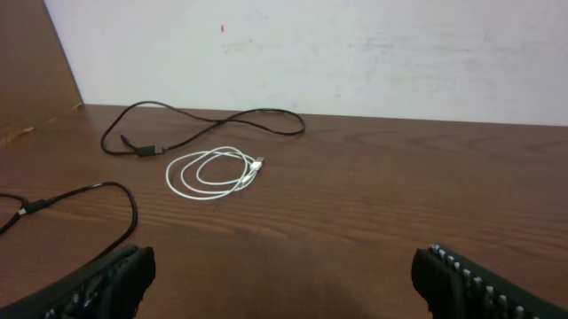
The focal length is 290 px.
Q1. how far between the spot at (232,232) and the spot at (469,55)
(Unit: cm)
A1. 51.9

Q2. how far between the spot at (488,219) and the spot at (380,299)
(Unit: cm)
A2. 19.0

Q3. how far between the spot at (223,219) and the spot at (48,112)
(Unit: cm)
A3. 50.0

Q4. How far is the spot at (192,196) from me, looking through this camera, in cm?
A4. 37.7

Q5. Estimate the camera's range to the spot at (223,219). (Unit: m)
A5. 0.342

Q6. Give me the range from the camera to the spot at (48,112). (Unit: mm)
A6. 578

